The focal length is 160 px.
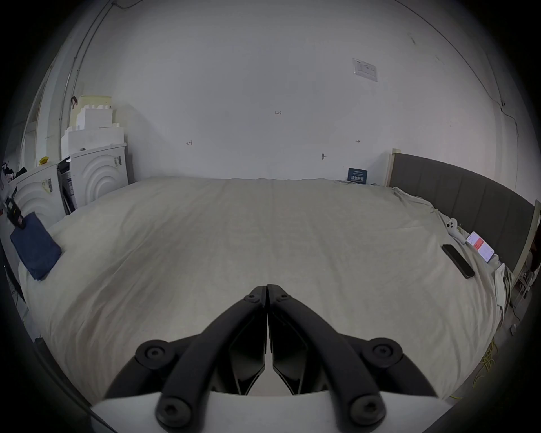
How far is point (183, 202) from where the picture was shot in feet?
1.808

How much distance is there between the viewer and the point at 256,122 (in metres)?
0.956

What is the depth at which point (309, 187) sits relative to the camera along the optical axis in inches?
32.36

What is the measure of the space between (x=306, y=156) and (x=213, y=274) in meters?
1.016

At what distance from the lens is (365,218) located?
19.44 inches

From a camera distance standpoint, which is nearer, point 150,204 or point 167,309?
point 167,309

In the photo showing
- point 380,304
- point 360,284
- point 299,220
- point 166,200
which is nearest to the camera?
point 380,304

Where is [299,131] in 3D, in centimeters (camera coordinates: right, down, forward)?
(19.4, -58.2, 98.5)

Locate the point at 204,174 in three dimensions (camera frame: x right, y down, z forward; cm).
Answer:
(-48.8, -31.2, 109.4)

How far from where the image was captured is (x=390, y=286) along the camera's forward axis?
0.235 metres

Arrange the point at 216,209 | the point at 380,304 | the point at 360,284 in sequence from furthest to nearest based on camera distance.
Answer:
the point at 216,209 → the point at 360,284 → the point at 380,304

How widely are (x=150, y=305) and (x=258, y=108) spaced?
114.1 centimetres

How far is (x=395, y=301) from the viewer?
20.4cm

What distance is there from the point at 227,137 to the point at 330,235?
0.956 metres

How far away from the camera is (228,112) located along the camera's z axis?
92.0cm

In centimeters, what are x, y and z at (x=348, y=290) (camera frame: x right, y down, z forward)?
(13.6, 12.7, 23.9)

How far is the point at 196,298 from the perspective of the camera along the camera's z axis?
211 millimetres

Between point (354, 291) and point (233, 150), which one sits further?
point (233, 150)

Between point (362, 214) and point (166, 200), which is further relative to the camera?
point (166, 200)

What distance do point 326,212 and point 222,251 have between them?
0.369 m

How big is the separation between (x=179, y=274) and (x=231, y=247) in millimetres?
123

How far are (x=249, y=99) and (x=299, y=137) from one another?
434mm

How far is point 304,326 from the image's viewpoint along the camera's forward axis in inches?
2.18
